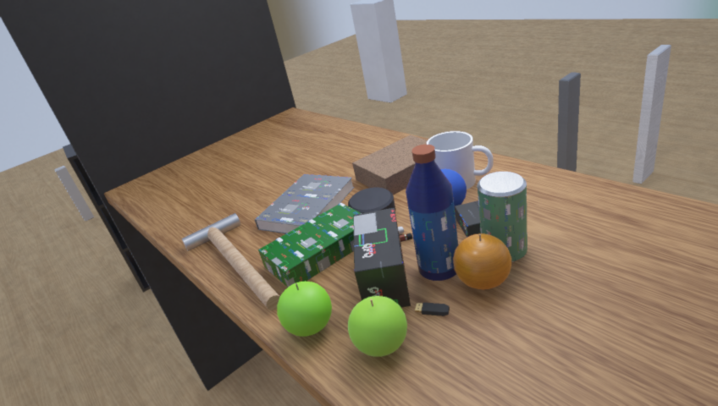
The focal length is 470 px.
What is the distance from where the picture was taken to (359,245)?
67.0 cm

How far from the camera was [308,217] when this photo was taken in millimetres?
866

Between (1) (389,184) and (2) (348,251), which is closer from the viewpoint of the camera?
(2) (348,251)

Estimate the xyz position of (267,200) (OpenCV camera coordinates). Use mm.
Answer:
(-196, -5, 1007)

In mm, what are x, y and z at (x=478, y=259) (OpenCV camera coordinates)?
(157, 74, 618)

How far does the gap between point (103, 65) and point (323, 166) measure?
23.17 inches

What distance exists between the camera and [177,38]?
1.233 m

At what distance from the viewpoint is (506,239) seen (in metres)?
0.667

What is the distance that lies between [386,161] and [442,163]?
13.8 centimetres

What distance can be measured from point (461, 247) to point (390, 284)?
10.9cm

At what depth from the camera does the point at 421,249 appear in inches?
26.46

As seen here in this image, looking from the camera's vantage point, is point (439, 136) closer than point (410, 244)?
No

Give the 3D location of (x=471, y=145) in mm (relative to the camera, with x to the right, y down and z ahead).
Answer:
(205, -106, 859)

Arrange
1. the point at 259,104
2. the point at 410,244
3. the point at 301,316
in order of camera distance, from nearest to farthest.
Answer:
the point at 301,316, the point at 410,244, the point at 259,104

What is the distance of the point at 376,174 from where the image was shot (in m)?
0.920

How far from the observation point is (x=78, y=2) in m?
1.071

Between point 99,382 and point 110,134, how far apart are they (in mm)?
1056

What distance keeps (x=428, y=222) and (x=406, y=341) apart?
0.159 metres

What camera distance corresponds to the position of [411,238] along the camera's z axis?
785 mm

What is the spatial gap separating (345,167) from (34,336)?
182.4 cm

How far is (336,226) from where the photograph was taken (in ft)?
2.613

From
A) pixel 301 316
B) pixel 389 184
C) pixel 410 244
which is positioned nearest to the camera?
pixel 301 316
